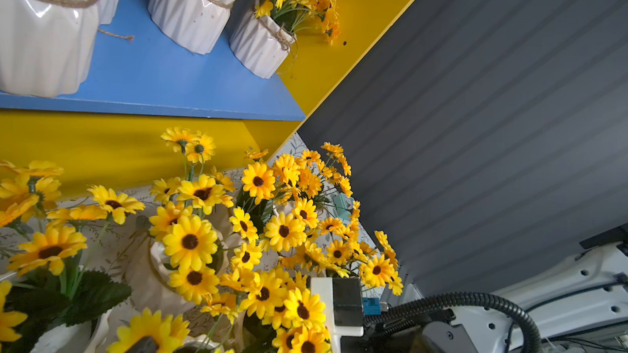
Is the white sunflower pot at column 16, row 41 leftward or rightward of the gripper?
Left.
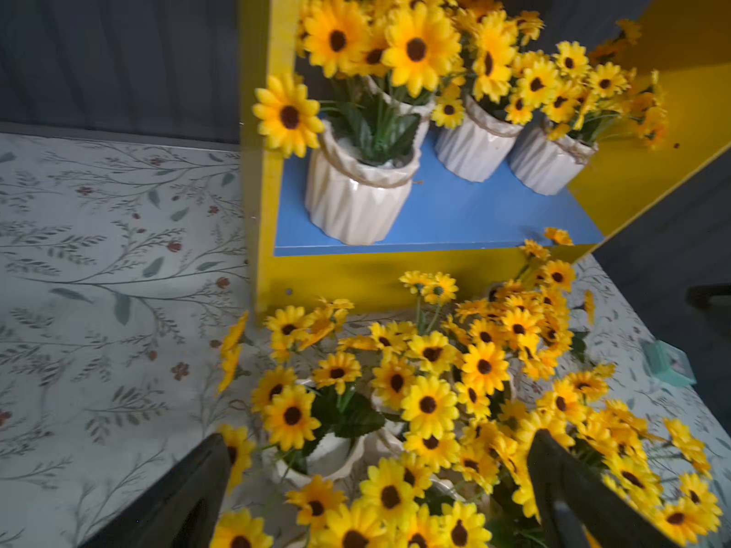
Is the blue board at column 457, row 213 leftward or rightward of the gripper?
Right.
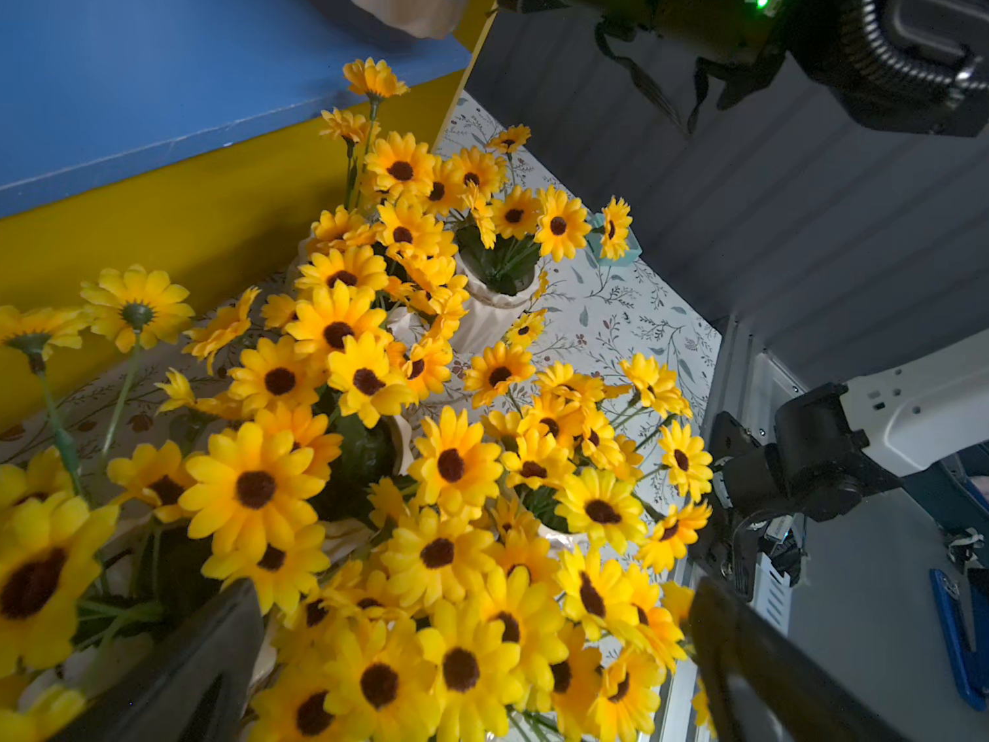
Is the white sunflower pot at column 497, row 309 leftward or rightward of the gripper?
Right.
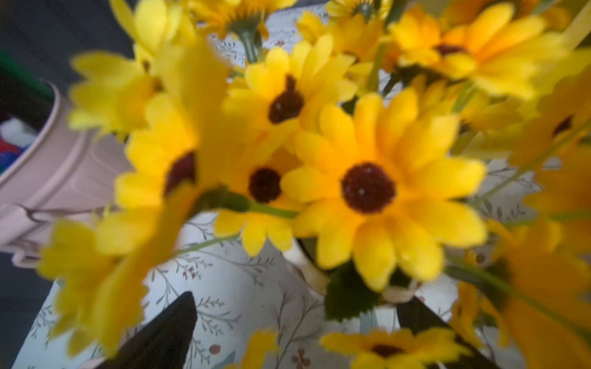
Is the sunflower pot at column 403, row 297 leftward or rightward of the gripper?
Right.
